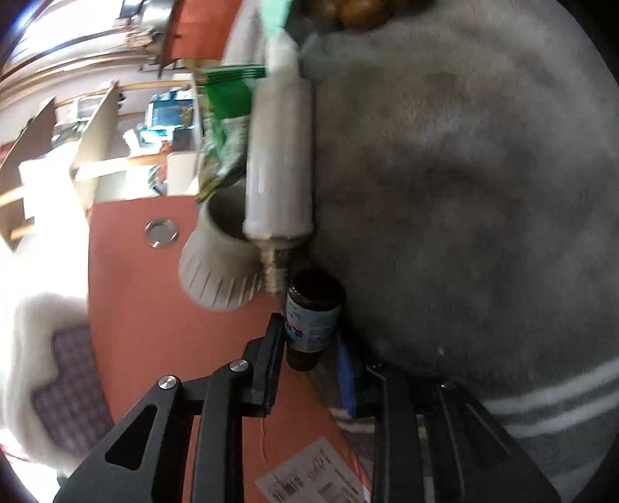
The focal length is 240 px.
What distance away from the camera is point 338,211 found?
0.316ft

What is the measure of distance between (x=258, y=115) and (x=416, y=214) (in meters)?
0.077

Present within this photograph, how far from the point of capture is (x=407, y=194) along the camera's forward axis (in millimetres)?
69

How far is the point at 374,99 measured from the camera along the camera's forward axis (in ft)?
0.225

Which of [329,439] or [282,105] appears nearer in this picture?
[282,105]

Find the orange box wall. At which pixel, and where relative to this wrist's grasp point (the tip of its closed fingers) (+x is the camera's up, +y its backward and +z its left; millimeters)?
[155, 329], offset (-8, 13, 90)

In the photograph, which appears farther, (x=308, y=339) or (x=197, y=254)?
(x=197, y=254)

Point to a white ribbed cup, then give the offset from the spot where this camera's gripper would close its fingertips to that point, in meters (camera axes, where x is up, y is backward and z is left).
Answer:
(217,263), offset (0.032, 0.010, 0.047)

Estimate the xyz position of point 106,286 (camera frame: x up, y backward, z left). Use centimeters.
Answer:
(-2.0, -10.9, 12.4)

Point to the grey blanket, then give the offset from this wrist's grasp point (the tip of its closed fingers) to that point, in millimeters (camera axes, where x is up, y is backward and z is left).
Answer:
(464, 194), offset (53, 76, -43)

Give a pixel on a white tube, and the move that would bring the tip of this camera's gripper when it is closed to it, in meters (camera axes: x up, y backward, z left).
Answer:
[281,155], offset (0.078, 0.036, 0.011)

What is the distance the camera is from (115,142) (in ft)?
1.801

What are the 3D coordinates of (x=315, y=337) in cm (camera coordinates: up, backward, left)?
(-3.6, -9.9, -0.5)

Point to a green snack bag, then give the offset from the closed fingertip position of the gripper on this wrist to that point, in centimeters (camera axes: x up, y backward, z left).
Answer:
[224, 116], offset (9.9, 3.9, 3.7)

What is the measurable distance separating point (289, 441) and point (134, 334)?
11.4 cm

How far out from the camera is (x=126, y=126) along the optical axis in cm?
60.4

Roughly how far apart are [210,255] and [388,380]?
0.334ft

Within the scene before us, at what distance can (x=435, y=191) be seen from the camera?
0.198 feet

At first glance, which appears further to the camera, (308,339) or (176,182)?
(176,182)

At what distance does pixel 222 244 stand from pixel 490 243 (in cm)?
11.1

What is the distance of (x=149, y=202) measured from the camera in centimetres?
15.8

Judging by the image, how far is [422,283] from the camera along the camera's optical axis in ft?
0.230

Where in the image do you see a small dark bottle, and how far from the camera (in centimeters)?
[312, 321], 9.3 centimeters
